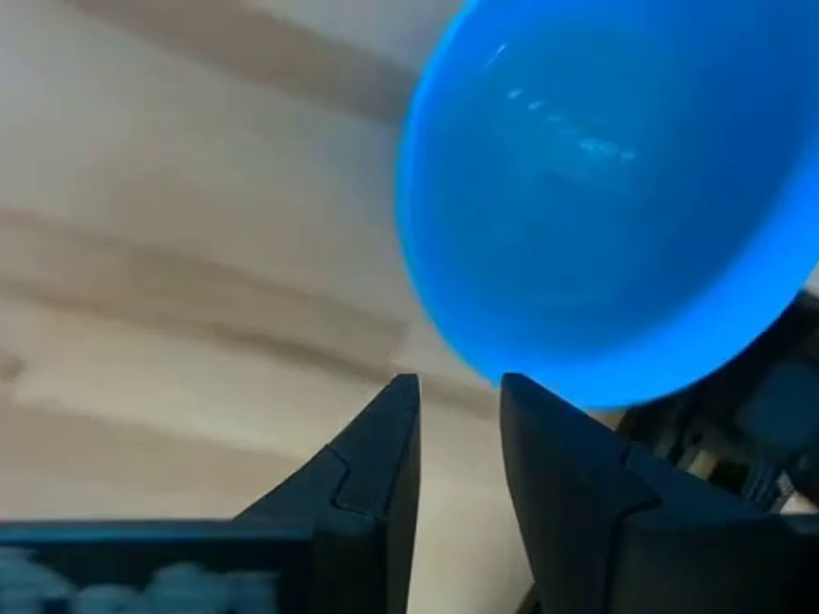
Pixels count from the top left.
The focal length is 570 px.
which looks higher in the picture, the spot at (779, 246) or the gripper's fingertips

In the picture, the spot at (779, 246) appears higher than the gripper's fingertips.

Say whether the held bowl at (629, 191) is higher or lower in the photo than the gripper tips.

In the photo, the held bowl at (629, 191) appears higher than the gripper tips.

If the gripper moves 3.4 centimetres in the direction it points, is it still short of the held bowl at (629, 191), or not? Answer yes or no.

yes

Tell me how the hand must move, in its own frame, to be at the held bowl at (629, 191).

It's 5.5 centimetres to the right, 2.8 centimetres up and 8.3 centimetres forward.

